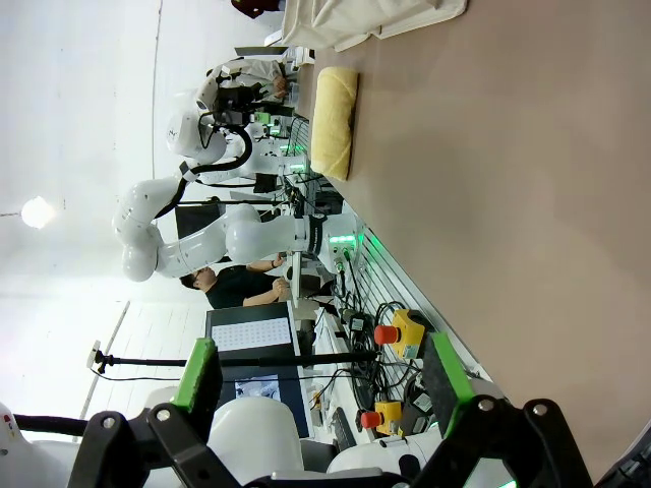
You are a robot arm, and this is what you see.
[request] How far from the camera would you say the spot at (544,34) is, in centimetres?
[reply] Looks like 21.4 centimetres.
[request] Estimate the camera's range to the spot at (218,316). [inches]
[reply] It's about 57.2 inches away.
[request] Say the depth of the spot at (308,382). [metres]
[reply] 1.406 metres, roughly.
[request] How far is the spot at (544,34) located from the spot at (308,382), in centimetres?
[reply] ~139.8 centimetres
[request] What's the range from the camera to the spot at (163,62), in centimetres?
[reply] Somewhere near 470.7 centimetres.
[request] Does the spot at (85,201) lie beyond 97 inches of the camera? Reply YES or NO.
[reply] YES.
